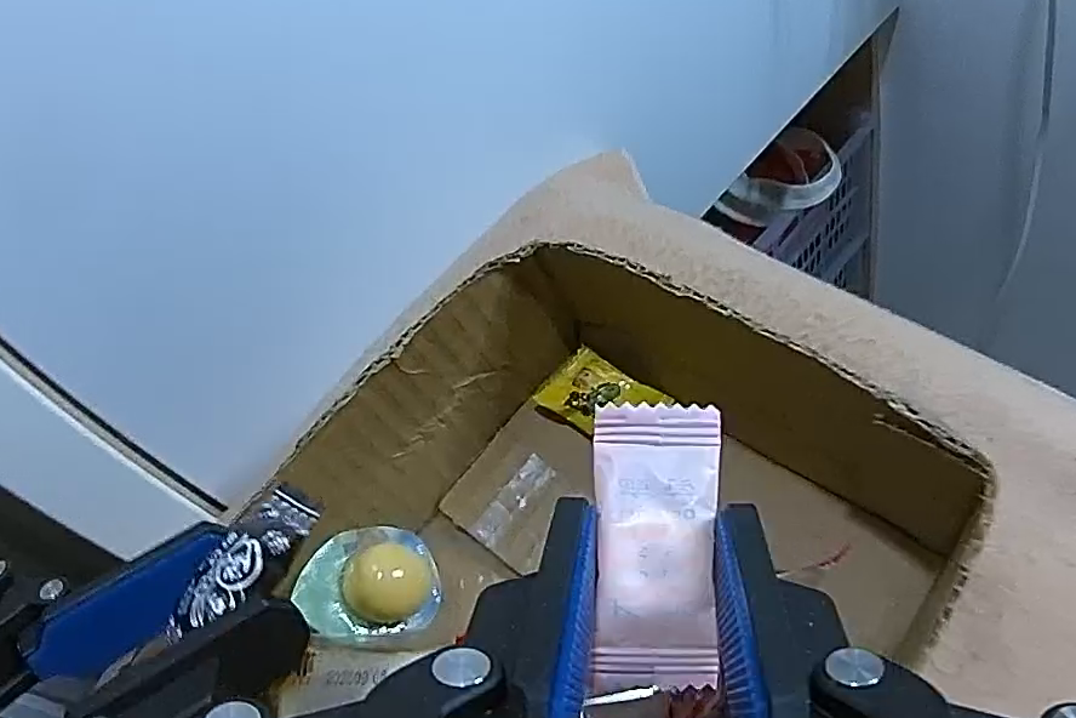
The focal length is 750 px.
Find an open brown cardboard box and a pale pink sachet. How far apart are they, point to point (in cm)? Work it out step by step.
Open brown cardboard box: pixel (896, 462), depth ~ 18.7 cm
Pale pink sachet: pixel (656, 529), depth ~ 12.6 cm
Difference across the image ~ 6.4 cm
Depth difference = 18.7 - 12.6 = 6.1 cm
Distance = sqrt(difference across the image**2 + depth difference**2) = sqrt(6.4**2 + 6.1**2) = 8.8 cm
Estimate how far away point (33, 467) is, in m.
0.197
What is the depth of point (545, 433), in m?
0.258
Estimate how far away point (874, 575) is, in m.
0.208
